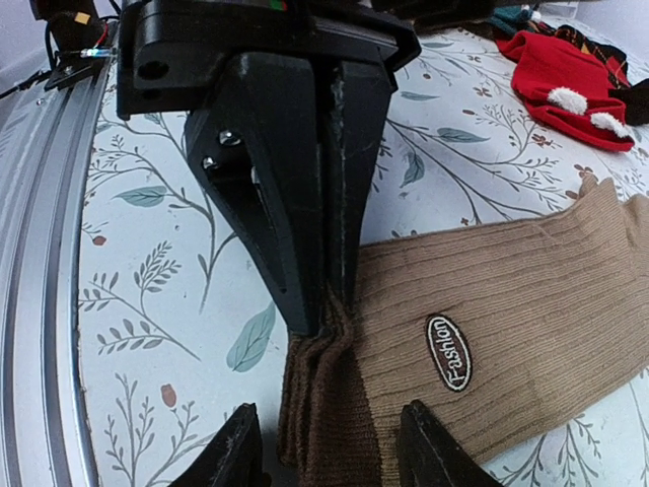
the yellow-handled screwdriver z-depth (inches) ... yellow-handled screwdriver not visible
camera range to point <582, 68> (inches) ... 8
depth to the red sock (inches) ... 8
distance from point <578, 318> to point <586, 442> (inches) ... 2
